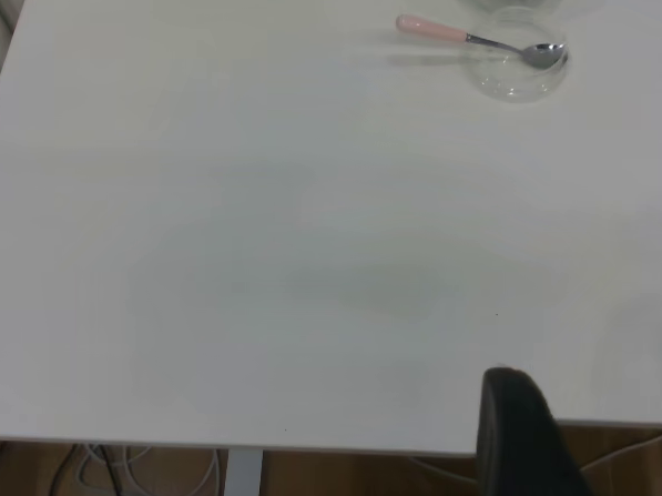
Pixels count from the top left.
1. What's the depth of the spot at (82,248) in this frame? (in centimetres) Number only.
51.8
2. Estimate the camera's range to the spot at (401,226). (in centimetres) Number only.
51.9
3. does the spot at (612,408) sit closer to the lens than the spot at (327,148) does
Yes
